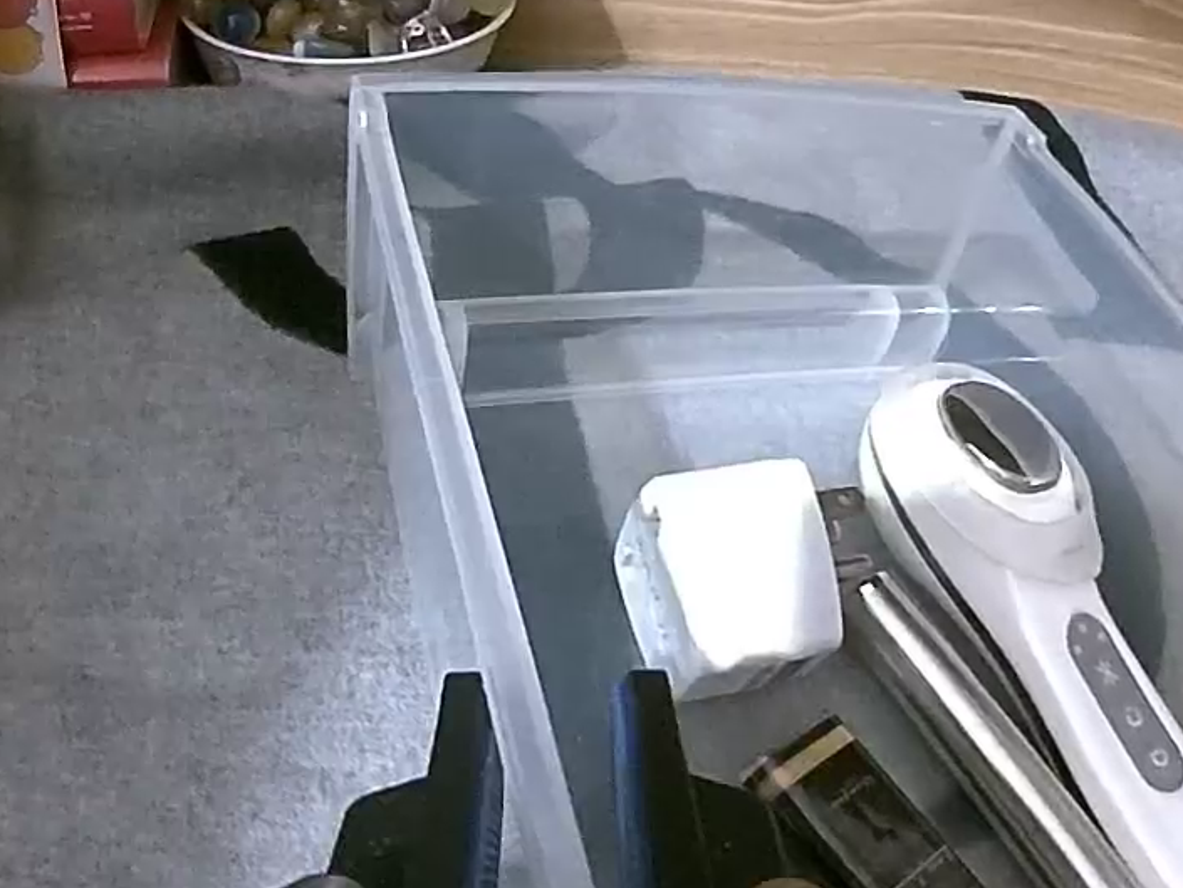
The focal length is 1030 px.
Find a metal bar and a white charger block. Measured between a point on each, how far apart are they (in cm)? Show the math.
Metal bar: at (999, 789), depth: about 17.2 cm
White charger block: at (739, 579), depth: about 17.1 cm
Gap across the image: about 6.6 cm
Depth gap = 17.2 - 17.1 = 0.1 cm
Distance = sqrt(gap across the image^2 + depth gap^2) = sqrt(6.6^2 + 0.1^2) = 6.6 cm
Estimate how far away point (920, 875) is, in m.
0.16
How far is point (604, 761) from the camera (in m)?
0.18
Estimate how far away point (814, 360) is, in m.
0.26
